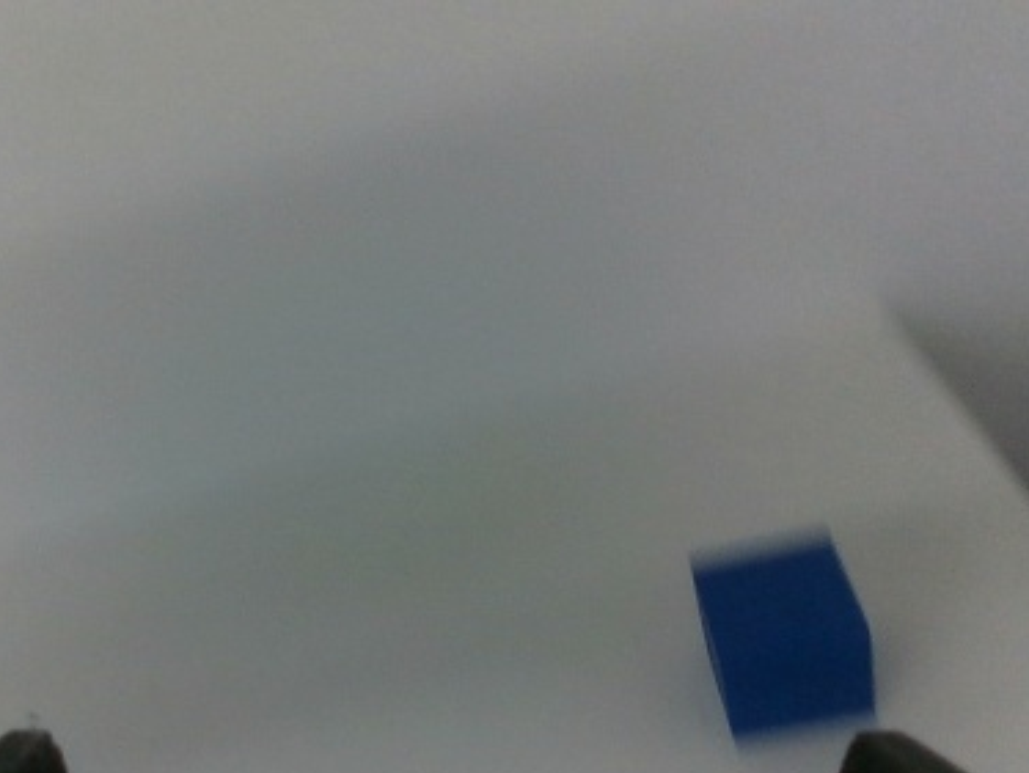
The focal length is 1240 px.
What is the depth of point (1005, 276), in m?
0.637
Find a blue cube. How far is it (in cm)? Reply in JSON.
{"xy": [788, 634], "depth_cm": 40.4}
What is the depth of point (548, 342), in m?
0.643
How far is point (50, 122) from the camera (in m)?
0.545
